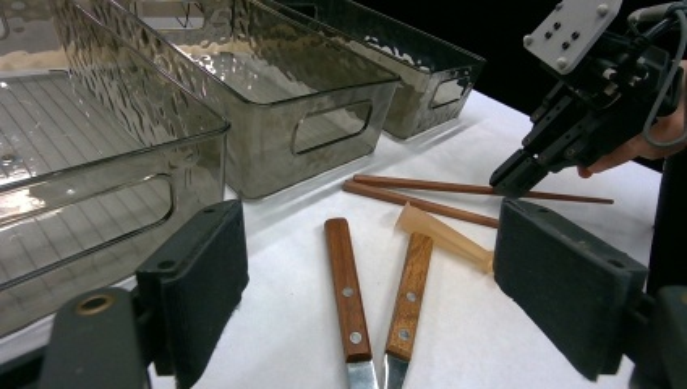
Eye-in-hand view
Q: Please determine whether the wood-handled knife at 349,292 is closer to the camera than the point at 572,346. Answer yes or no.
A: No
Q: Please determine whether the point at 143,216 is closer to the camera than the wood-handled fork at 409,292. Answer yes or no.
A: Yes
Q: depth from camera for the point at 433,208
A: 29 centimeters
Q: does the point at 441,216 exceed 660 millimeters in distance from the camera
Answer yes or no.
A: No
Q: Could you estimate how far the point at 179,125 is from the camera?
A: 22 centimeters
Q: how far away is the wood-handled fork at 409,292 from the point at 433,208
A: 10 centimeters
